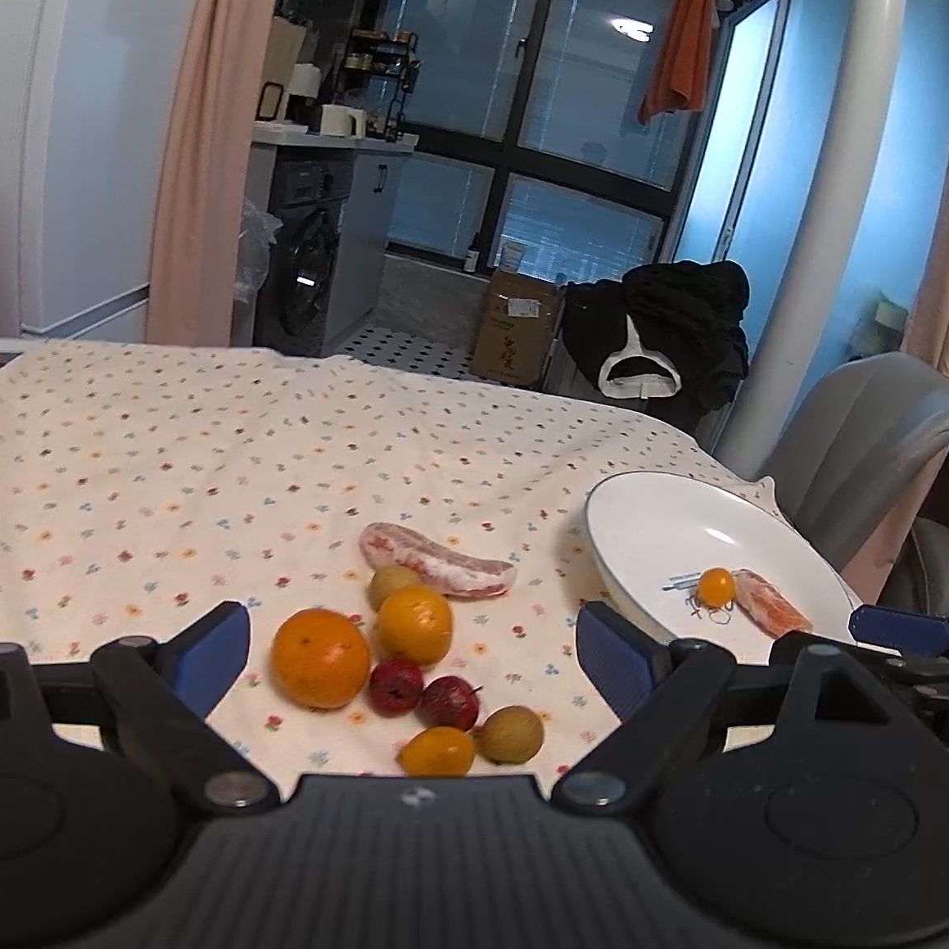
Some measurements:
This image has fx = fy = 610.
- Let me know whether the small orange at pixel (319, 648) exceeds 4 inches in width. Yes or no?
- No
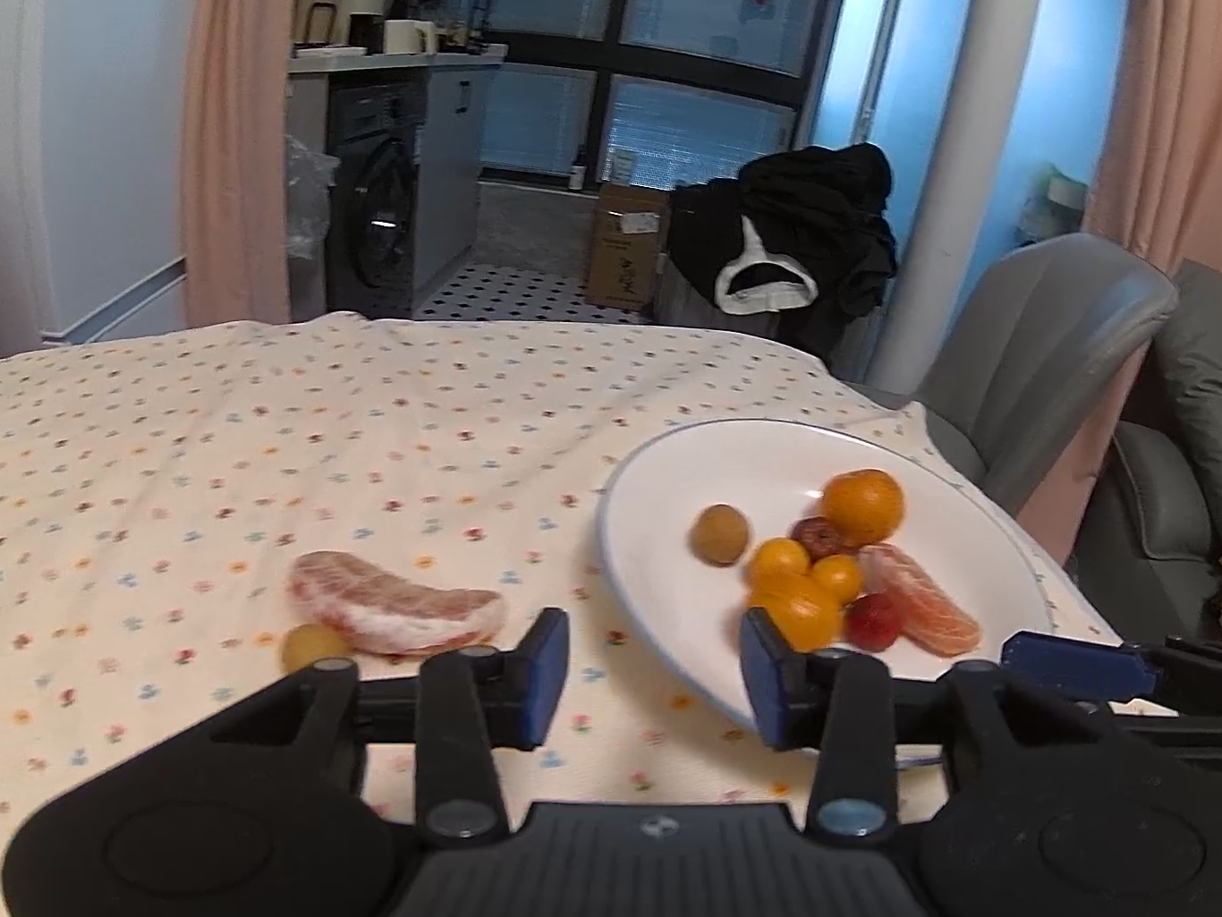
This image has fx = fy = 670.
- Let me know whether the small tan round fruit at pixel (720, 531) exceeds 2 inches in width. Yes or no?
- No
